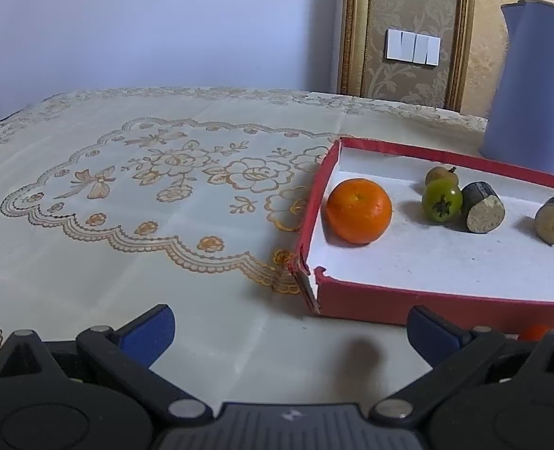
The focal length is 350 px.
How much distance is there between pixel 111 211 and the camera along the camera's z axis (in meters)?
0.268

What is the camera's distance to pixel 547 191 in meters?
0.286

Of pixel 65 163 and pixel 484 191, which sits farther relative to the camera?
pixel 65 163

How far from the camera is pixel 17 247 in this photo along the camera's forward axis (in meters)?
0.219

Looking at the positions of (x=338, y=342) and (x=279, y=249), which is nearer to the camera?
(x=338, y=342)

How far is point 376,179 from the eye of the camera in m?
0.316

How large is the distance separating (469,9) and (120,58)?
107.0 cm

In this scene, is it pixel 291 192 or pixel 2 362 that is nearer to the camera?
pixel 2 362

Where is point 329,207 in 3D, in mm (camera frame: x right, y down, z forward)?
(34, -12, 230)

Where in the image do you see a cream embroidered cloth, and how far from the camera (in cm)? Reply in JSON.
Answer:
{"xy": [113, 186], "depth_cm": 30.6}

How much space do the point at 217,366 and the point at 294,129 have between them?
1.123ft

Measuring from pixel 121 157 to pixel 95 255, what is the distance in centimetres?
17.8

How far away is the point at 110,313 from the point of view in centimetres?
17.7

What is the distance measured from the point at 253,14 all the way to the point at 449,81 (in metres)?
0.623

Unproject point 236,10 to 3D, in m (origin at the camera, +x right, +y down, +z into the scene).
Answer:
(-0.124, -0.616, 0.880)

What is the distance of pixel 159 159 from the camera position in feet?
1.157

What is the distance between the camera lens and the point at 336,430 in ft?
0.178

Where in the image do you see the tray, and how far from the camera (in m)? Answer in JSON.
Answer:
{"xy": [492, 311], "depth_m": 0.151}

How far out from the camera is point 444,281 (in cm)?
20.6
